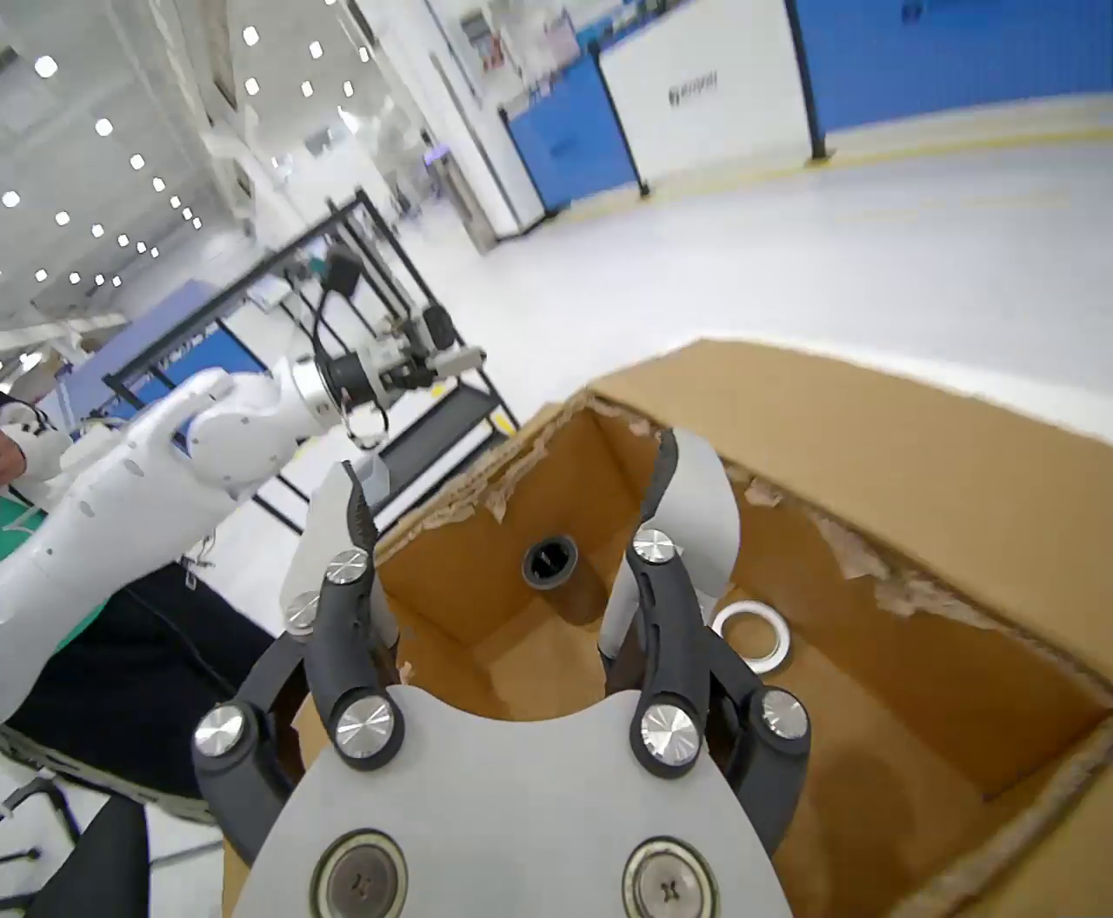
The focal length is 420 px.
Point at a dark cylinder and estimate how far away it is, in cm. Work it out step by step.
Location: (554, 562)
Edge pixels: (536, 543), (592, 622)
Apparent size = √((592 − 536)² + (622 − 543)²) = 97 px
Actual size ≈ 8.3 cm
Depth = focal length × actual size ÷ apparent size = 420 × 8.3 ÷ 97 = 35.9 cm
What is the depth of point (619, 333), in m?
2.06
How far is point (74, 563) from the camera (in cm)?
33.3
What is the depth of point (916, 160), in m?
1.78
